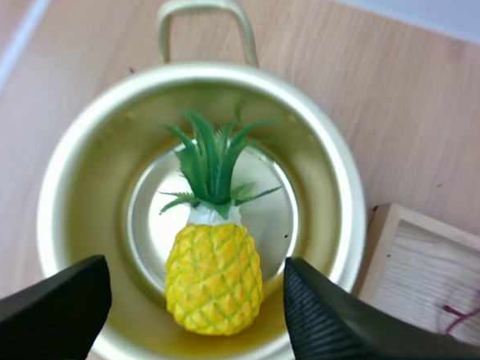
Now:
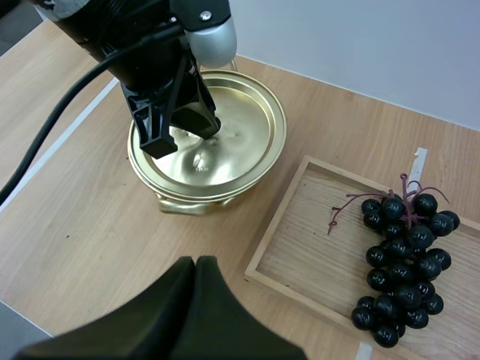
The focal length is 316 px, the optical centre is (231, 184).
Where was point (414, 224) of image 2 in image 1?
out of view
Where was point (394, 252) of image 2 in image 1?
out of view
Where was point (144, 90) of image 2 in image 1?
out of view
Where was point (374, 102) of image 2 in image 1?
out of view
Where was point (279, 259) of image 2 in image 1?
out of view
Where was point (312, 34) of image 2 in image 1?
out of view
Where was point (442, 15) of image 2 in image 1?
out of view
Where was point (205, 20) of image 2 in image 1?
out of view
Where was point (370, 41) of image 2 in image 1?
out of view
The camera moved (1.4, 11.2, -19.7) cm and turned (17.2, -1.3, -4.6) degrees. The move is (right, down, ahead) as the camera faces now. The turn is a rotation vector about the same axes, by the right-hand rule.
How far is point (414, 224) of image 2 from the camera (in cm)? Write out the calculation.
Match in image 1: out of view, so can't triangulate
Depth ≈ 30.2 cm
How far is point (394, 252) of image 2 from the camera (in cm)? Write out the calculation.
Match in image 1: out of view, so can't triangulate
Depth ≈ 29.1 cm
